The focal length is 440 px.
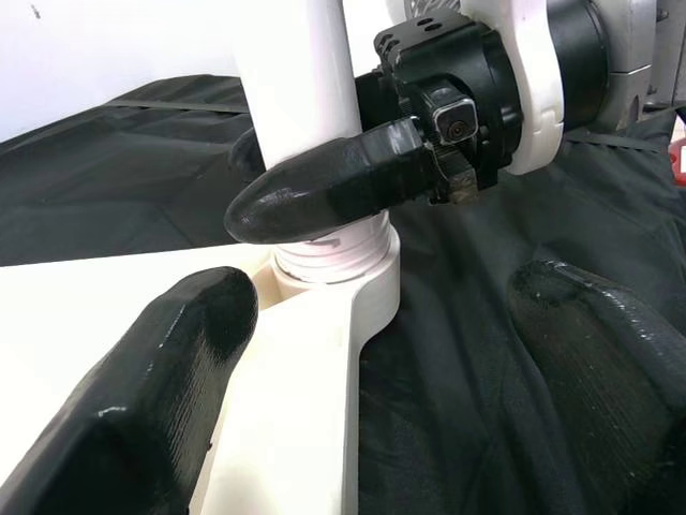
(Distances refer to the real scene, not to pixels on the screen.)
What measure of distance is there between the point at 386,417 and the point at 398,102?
0.359ft

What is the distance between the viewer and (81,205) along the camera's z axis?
313 millimetres

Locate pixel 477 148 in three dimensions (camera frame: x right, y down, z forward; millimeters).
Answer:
(40, -33, 133)

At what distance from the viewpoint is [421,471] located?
13.7 centimetres

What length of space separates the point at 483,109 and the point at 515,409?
3.89 inches

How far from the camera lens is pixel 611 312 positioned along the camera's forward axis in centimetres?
6.8

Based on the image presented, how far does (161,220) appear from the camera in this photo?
0.28 meters

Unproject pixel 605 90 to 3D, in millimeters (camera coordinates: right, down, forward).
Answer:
(79, -50, 133)

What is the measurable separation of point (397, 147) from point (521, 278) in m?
0.06

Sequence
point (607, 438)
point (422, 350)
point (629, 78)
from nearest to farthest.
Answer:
point (607, 438), point (629, 78), point (422, 350)

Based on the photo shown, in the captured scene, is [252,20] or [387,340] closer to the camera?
[252,20]

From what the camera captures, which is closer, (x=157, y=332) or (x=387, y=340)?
(x=157, y=332)

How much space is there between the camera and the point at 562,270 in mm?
86

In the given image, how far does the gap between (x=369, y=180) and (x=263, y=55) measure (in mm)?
50

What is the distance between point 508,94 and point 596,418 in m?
0.09

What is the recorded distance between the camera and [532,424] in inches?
5.66

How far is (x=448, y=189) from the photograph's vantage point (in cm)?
13.0

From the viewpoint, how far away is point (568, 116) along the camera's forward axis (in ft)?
0.44

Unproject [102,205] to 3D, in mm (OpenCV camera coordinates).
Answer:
(-174, -36, 309)

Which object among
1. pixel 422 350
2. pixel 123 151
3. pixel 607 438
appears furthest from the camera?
pixel 123 151

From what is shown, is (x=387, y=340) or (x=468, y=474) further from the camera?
(x=387, y=340)

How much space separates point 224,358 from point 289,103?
84 mm

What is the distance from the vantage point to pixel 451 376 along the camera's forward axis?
162 mm
